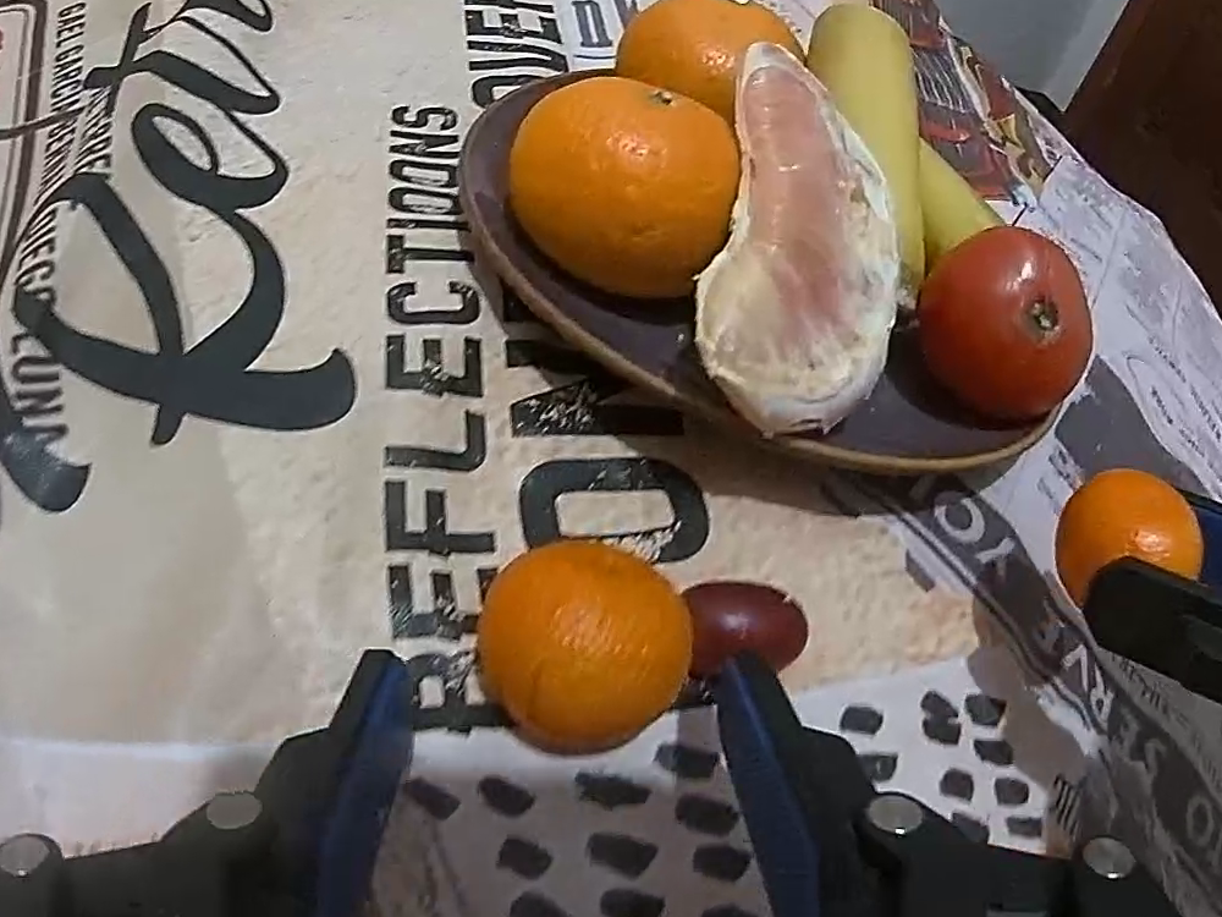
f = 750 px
Q: How wide is the large orange at (583, 635) from the gripper's point of view in metres? Round it. Leave out the unit.
A: 0.03
Q: How far from the camera would you say the tomato at (1005, 308) is in metres? Round it. Leave out the unit.
A: 0.15
Q: Not the pixel distance, the real one: how far is the large orange at (583, 635) from the dark plate at (909, 424) in metres? Round it. Leave out the unit.
A: 0.11
